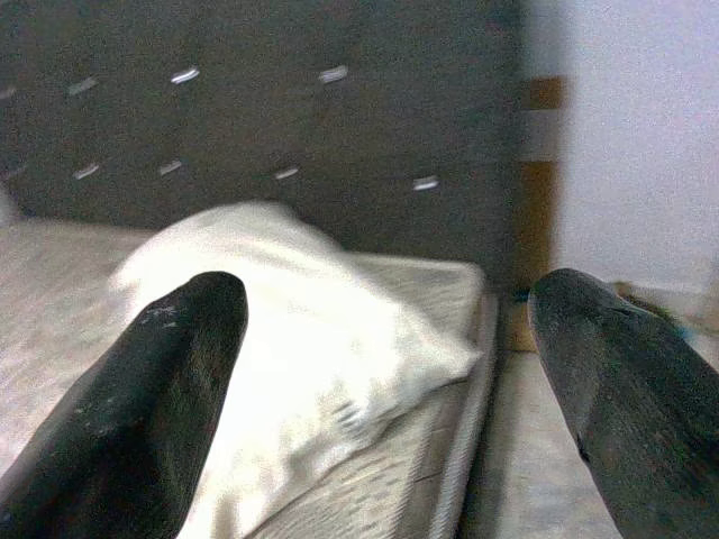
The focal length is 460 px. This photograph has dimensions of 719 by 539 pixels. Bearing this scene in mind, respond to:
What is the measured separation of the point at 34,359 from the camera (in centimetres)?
75.0

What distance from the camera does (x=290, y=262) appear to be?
611 mm

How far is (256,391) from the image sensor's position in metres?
0.500

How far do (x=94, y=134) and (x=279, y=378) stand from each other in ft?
2.418

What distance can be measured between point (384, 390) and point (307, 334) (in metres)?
0.108

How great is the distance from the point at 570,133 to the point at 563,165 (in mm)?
74

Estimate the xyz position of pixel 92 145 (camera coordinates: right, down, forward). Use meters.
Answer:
(-0.563, -0.256, 0.948)

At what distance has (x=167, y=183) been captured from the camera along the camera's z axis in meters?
0.934

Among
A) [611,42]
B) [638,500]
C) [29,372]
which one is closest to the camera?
[638,500]

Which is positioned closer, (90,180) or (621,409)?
(621,409)

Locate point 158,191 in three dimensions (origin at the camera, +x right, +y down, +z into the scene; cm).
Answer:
(-42.6, -16.1, 95.4)

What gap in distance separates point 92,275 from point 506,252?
0.809 meters

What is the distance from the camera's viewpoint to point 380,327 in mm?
524

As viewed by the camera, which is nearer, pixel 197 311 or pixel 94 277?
pixel 197 311

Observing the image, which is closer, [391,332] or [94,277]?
[391,332]

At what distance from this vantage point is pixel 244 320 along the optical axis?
103 mm

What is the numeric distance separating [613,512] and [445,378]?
1.552ft

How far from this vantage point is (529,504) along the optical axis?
81.2cm

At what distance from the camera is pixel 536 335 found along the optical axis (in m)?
0.101

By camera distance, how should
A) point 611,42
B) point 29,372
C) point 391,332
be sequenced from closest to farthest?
point 391,332 → point 29,372 → point 611,42

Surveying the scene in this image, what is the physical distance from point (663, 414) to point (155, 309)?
79mm

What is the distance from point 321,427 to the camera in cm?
48.8

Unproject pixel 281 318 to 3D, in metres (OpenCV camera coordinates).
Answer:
(-0.097, 0.059, 0.545)
